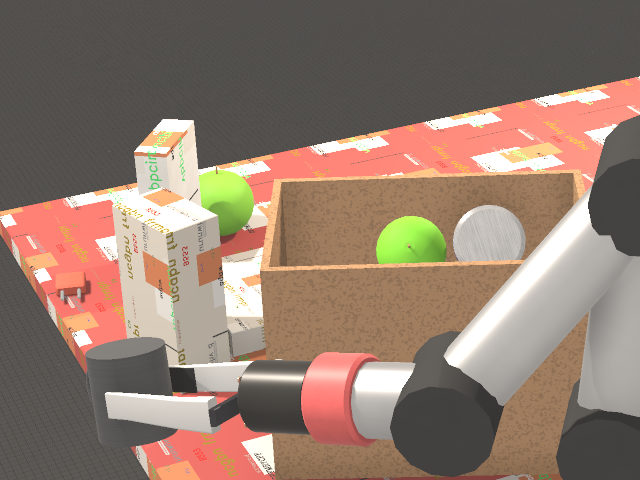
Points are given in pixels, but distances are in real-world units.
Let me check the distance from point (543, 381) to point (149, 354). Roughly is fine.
0.4 m.
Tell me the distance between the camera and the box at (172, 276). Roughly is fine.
1.7 m.
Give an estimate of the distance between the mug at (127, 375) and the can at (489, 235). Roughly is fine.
0.4 m.
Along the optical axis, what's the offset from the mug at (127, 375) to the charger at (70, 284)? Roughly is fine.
0.6 m.
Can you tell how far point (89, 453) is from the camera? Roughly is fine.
2.9 m.
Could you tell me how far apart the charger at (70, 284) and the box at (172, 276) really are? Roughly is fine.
0.3 m.
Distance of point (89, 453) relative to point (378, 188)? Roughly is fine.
1.3 m.
